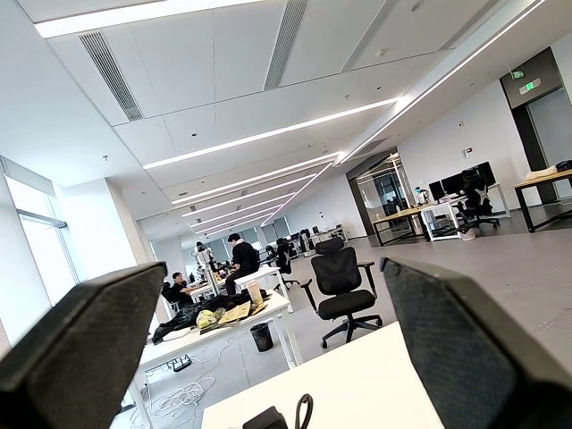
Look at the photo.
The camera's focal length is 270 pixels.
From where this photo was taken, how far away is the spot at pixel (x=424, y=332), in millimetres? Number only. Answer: 76
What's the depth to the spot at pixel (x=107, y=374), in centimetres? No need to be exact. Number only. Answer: 7
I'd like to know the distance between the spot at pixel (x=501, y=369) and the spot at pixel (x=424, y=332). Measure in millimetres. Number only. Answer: 23
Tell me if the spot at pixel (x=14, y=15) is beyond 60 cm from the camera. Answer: Yes.
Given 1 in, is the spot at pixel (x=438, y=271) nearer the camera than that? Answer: No.
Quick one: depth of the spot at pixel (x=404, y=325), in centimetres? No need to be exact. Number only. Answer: 9
